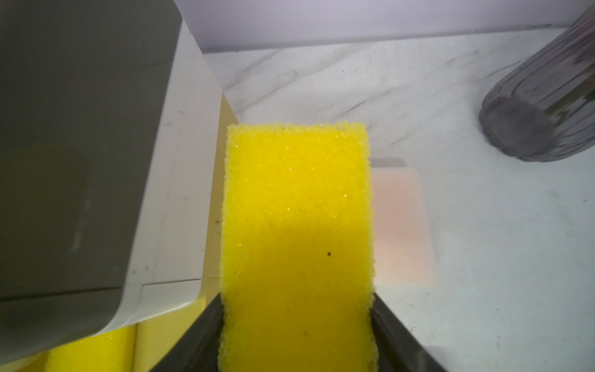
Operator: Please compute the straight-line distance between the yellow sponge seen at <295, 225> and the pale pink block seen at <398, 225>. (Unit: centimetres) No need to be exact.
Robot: 16 cm
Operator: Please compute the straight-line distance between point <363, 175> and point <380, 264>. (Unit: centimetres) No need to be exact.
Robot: 14 cm
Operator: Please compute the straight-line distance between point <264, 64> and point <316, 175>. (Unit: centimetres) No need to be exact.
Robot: 30 cm
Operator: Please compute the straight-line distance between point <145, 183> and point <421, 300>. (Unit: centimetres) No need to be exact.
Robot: 25 cm
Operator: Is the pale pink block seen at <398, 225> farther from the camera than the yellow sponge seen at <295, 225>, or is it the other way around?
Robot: the pale pink block
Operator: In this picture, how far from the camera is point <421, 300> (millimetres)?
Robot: 208 mm
